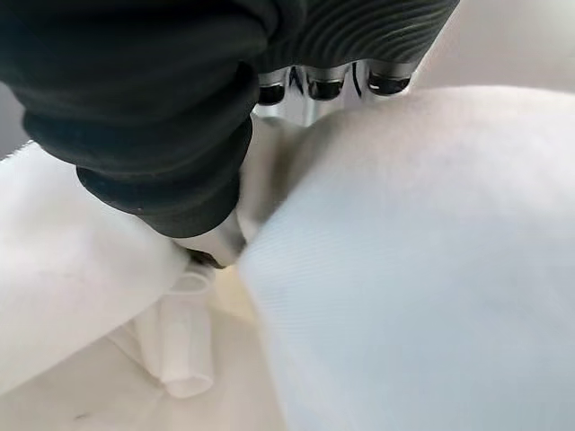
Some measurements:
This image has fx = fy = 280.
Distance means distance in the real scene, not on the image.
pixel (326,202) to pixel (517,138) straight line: 5 cm
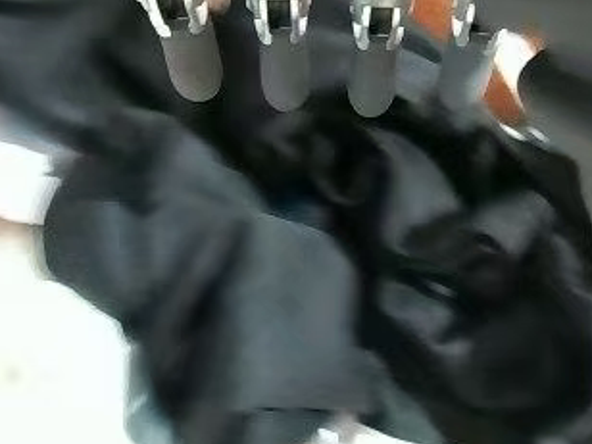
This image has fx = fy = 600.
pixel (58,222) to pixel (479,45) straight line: 15 cm
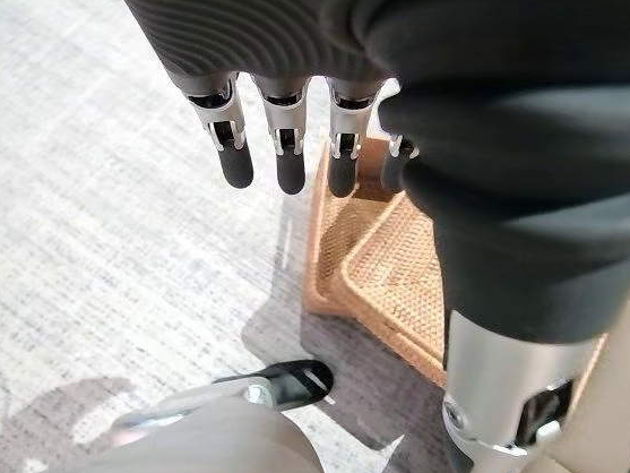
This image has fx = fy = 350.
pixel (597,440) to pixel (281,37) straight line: 46 cm
